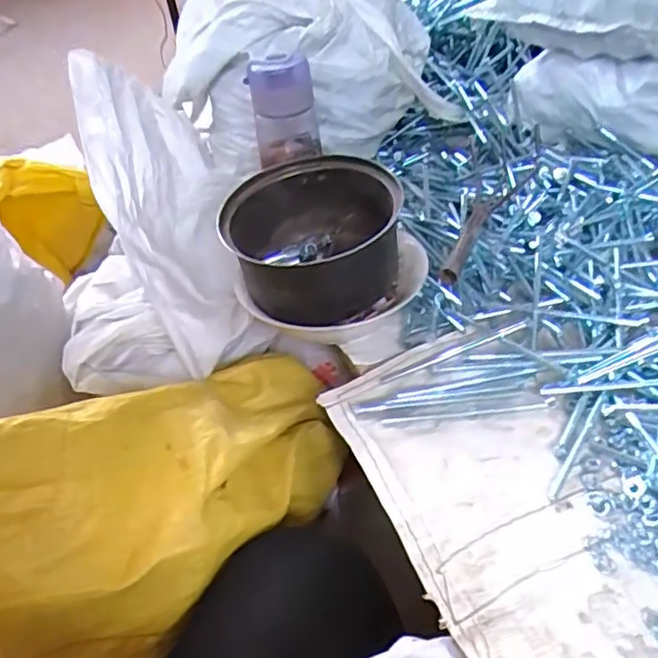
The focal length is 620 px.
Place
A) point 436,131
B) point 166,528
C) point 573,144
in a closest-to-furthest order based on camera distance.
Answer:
point 166,528 < point 573,144 < point 436,131

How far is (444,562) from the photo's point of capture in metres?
0.43

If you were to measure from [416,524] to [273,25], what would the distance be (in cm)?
65.6

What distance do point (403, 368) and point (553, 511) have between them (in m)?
0.19

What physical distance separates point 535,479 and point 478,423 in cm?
6.9

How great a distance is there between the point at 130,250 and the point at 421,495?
1.228ft

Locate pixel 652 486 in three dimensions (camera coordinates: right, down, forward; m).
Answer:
(0.239, 0.116, 0.460)

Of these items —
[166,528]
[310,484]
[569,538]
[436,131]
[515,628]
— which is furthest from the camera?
[436,131]

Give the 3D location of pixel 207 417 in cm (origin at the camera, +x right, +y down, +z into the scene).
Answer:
(-11.0, 8.1, 56.3)

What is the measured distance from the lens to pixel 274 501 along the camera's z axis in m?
0.55

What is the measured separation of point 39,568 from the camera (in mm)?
449

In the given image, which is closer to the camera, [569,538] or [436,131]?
[569,538]

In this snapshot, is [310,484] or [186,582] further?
[310,484]

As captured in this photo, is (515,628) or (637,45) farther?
(637,45)

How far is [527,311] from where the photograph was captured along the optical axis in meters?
0.60

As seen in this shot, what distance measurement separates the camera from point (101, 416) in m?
0.50

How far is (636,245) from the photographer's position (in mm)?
678

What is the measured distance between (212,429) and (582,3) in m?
0.70

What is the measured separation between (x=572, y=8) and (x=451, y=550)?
0.71m

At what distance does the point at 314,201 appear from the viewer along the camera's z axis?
681 mm

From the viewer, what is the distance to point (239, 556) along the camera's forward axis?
52.8 cm

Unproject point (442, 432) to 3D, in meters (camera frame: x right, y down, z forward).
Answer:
(0.095, 0.086, 0.521)

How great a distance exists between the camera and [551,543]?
434 mm
